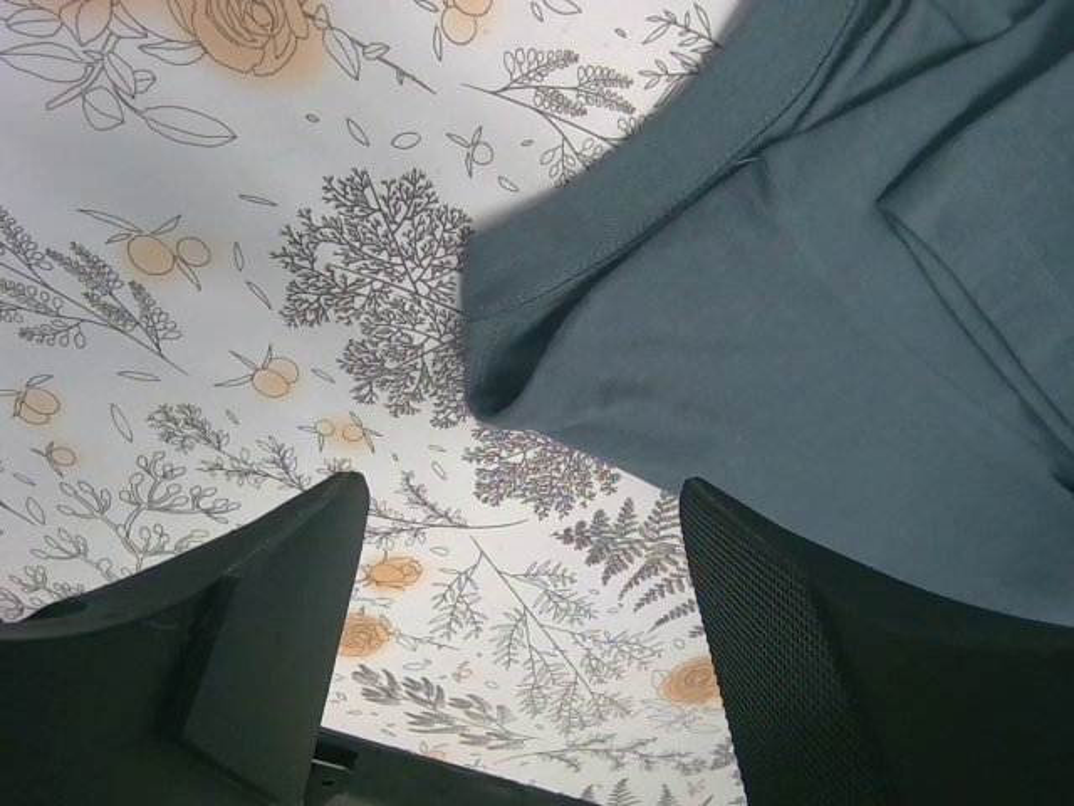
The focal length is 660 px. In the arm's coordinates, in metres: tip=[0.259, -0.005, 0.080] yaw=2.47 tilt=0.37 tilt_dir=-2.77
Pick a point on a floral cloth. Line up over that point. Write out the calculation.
Floral cloth: pixel (247, 185)
Going straight down, the gripper lands at: (482, 363)
Error right in the image ≈ -0.058 m
Error up in the image ≈ 0.054 m
Image right, in the arm's axes = (cos(yaw), sin(yaw)) = (cos(2.47), sin(2.47)) = (-0.783, 0.622)
Image up, in the arm's axes = (-sin(yaw), cos(yaw)) = (-0.622, -0.783)
Move = error right × image right + error up × image up = -0.058 × (-0.783, 0.622) + 0.054 × (-0.622, -0.783) = (0.012, -0.078) m
New position = tip + move = (0.259, -0.005) + (0.012, -0.078) = (0.271, -0.083) m
Distance to move = √(0.012² + (-0.078)²) = 0.079 m
Lined up before the move (within 0.02 m)? 0.079 ≥ 0.02, so no
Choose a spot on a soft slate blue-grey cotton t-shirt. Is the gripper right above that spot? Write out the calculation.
Soft slate blue-grey cotton t-shirt: pixel (799, 301)
Going straight down, the gripper lands at: (482, 363)
Error right in the image ≈ 0.097 m
Error up in the image ≈ 0.016 m
Image right, in the arm's axes = (cos(yaw), sin(yaw)) = (cos(2.47), sin(2.47)) = (-0.783, 0.622)
Image up, in the arm's axes = (-sin(yaw), cos(yaw)) = (-0.622, -0.783)
Move = error right × image right + error up × image up = 0.097 × (-0.783, 0.622) + 0.016 × (-0.622, -0.783) = (-0.086, 0.048) m
New position = tip + move = (0.259, -0.005) + (-0.086, 0.048) = (0.173, 0.043) m
Distance to move = √((-0.086)² + 0.048²) = 0.098 m
Lined up (within 0.02 m)? 0.098 ≥ 0.02, so no
